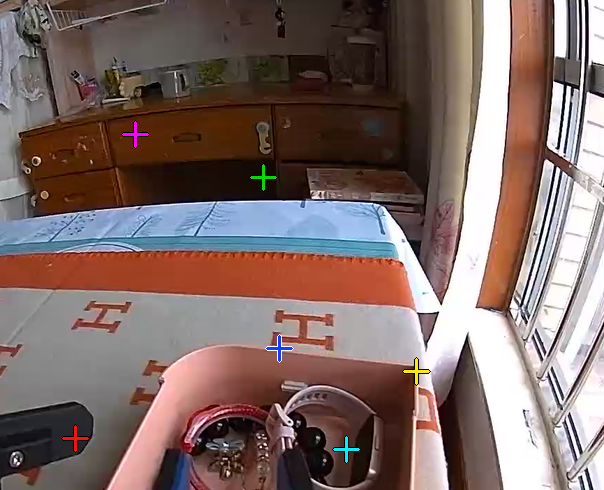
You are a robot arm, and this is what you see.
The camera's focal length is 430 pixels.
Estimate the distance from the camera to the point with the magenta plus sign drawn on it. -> I'd say 1.168 m.
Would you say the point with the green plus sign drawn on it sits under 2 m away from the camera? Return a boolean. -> True
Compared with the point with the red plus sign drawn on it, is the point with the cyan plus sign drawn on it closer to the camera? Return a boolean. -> False
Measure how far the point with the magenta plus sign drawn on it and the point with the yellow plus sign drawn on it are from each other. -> It comes to 1.169 m.
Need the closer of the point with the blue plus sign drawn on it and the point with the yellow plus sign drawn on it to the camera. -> The point with the yellow plus sign drawn on it sits closer.
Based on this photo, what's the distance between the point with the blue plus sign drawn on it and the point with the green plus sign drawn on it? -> Looks like 1.012 m.
